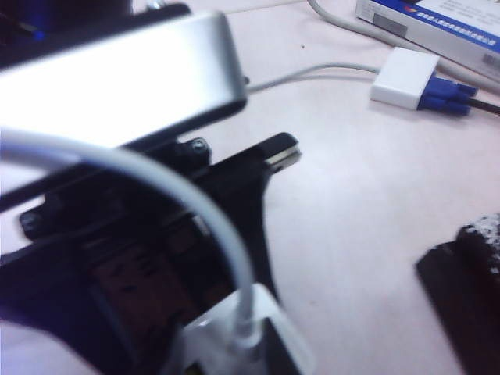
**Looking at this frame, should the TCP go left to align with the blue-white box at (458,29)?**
No.

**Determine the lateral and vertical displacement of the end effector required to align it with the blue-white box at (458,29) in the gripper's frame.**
18.5 cm right and 3.5 cm up.

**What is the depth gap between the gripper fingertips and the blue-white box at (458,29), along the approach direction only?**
Approx. 28.4 cm.

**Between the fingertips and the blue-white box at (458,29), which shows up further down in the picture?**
The fingertips.

